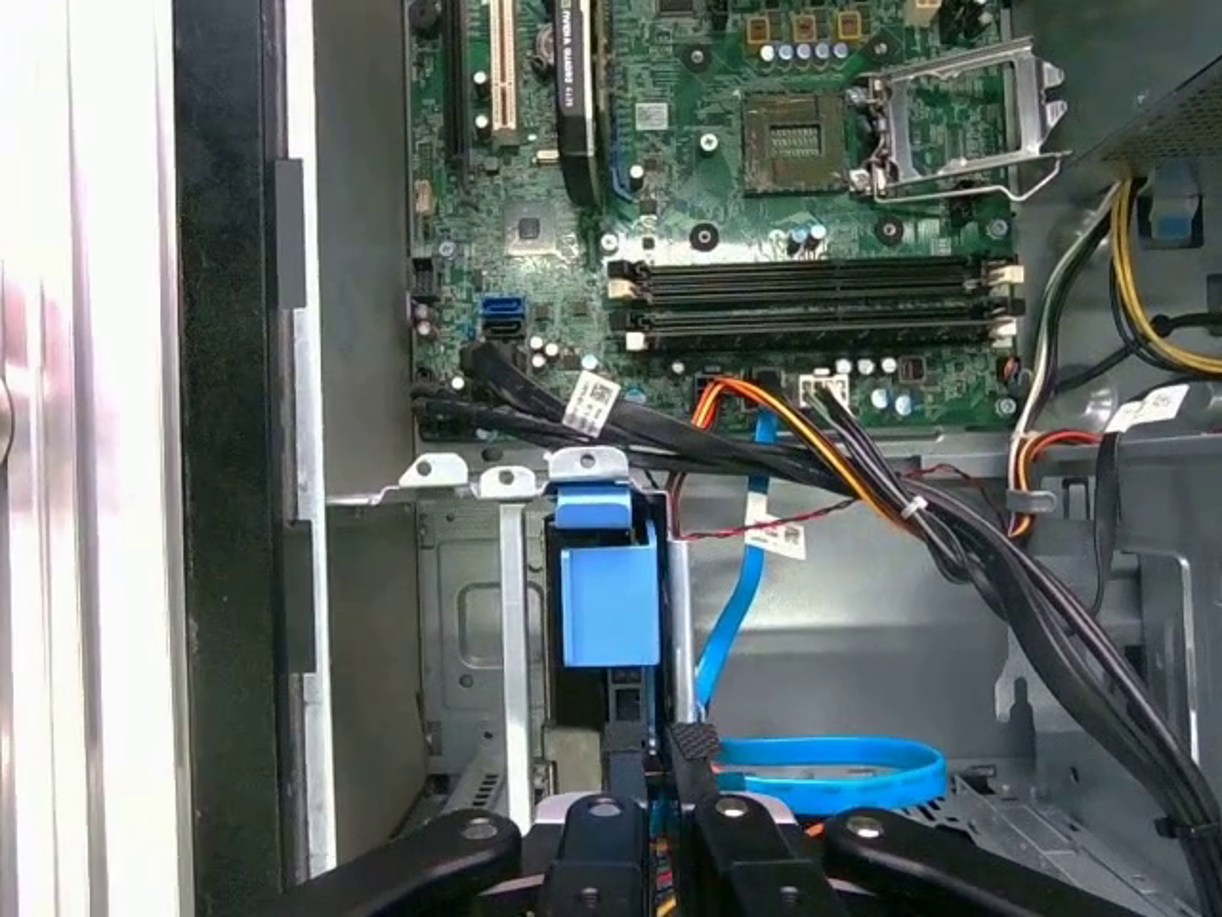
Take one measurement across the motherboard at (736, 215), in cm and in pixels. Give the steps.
Actual size ≈ 24.2 cm
Edges: (411, 215), (1011, 215)
Size in the image = 1011 - 411 = 600 px
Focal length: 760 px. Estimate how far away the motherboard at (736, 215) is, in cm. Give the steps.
Distance from the camera = focal length · actual size / size in the image = 760 · 24.2 / 600 = 30.7 cm
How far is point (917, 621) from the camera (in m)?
0.32
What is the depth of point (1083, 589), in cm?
24.5
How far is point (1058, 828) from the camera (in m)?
0.27
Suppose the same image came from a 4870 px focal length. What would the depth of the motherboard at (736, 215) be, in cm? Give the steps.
Distance from the camera = focal length · actual size / size in the image = 4870 · 24.2 / 600 = 196.4 cm
